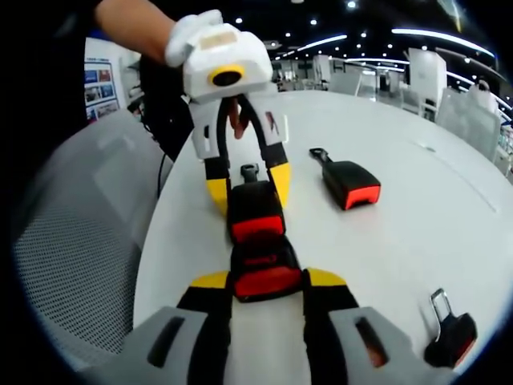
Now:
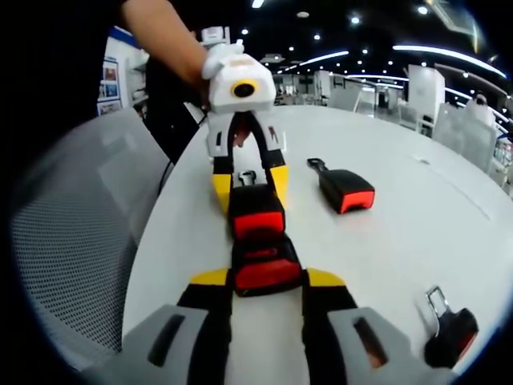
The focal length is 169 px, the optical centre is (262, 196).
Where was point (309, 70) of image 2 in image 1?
[307, 55]
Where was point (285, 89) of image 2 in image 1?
[284, 75]
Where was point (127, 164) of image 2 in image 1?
[125, 168]
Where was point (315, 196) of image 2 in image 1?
[319, 190]
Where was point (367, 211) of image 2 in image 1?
[373, 206]
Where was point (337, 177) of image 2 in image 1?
[341, 171]
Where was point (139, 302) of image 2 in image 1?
[147, 309]
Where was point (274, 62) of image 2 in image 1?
[271, 49]
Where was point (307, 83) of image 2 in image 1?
[306, 67]
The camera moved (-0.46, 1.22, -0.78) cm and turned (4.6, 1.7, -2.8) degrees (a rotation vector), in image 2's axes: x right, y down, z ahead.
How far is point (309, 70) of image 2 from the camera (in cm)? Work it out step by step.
In image 1: (307, 55)
Lens distortion: too large to triangulate
Depth ≈ 468.7 cm
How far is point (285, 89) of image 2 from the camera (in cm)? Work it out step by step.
In image 1: (284, 75)
Lens distortion: too large to triangulate
Depth ≈ 520.7 cm
